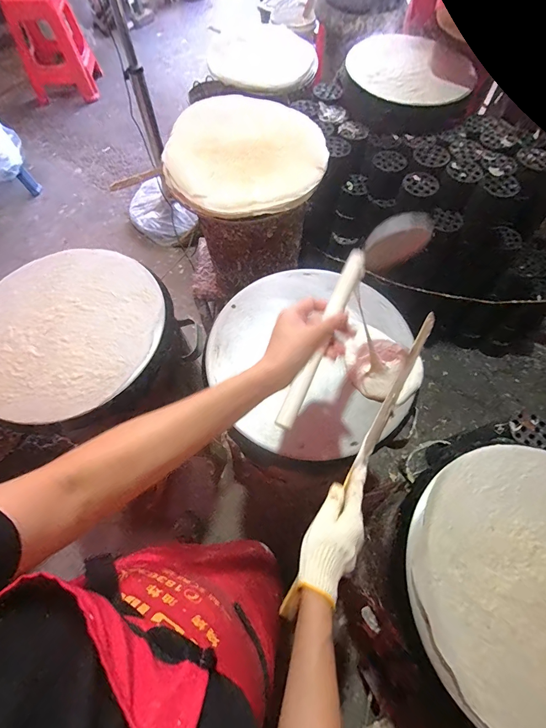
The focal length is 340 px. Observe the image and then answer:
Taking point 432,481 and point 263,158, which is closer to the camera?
point 432,481

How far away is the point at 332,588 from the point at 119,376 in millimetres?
465

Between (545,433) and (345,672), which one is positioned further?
(345,672)

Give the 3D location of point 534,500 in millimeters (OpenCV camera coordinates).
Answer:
(388, 203, 508)

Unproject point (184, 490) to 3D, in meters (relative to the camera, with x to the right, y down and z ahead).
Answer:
(-0.332, 0.473, 1.283)

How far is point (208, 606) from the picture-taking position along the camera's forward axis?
0.40 metres

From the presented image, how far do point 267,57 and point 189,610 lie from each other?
70.26 inches

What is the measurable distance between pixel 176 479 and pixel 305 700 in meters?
1.04

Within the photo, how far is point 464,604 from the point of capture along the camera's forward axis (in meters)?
0.45

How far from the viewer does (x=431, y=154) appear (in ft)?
3.33

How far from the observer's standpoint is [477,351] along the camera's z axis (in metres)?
1.47

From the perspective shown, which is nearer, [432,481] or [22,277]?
[432,481]

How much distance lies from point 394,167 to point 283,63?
751 millimetres

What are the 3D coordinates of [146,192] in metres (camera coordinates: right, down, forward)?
(-0.686, -0.928, 1.851)

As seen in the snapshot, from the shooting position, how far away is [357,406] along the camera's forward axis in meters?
0.57

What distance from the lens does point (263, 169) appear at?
0.81m

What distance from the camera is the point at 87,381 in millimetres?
601

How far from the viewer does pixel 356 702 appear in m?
0.97

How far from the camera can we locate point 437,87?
3.314ft

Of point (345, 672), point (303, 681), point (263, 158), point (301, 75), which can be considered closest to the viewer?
point (303, 681)

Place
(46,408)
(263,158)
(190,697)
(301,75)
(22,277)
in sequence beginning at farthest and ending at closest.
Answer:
(301,75) → (263,158) → (22,277) → (46,408) → (190,697)

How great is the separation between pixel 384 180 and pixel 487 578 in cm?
102.8

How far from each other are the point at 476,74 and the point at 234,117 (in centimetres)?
81.7
